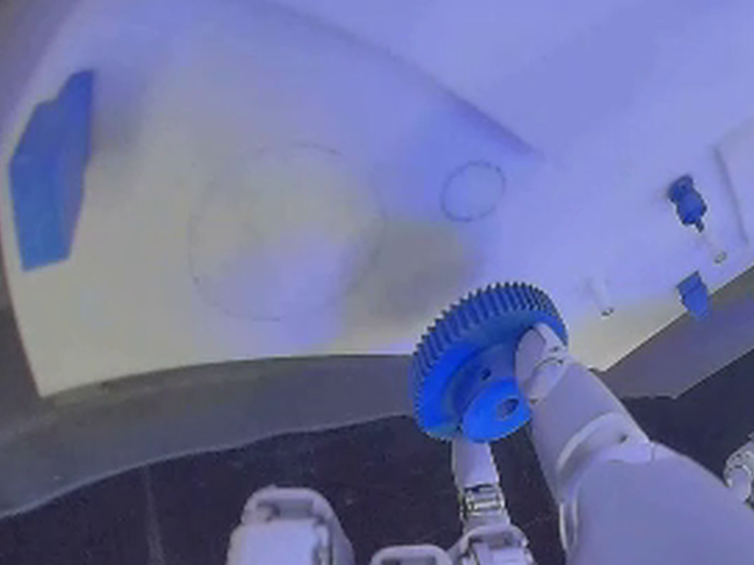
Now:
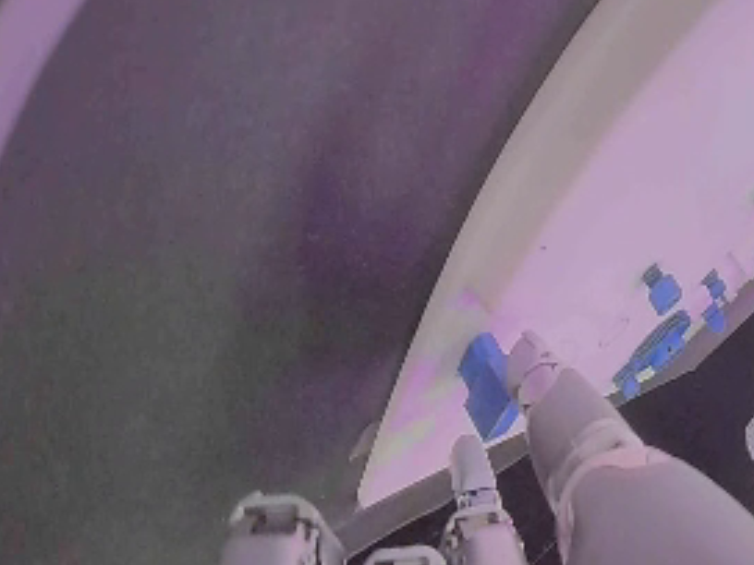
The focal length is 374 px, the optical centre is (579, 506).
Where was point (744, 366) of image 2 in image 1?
[732, 408]
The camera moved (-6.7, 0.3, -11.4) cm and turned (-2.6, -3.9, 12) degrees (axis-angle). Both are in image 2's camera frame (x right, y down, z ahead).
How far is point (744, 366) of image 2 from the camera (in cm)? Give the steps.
In image 1: (732, 408)
Lens distortion: too large to triangulate
Estimated depth ≈ 80.3 cm
